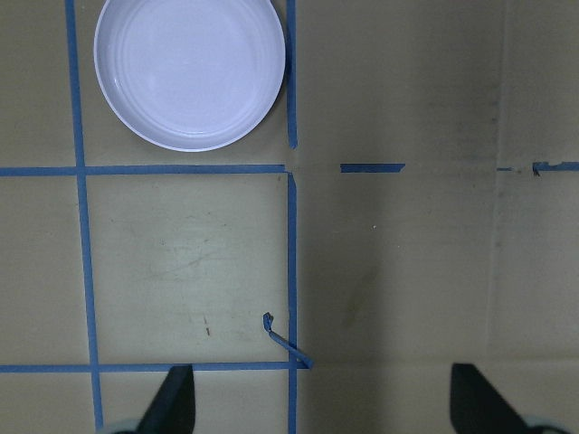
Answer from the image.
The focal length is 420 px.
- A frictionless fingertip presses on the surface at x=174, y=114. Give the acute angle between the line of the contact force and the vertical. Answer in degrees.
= 2
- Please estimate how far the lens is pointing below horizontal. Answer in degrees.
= 82
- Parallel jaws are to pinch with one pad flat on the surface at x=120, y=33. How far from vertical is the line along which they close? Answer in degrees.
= 29
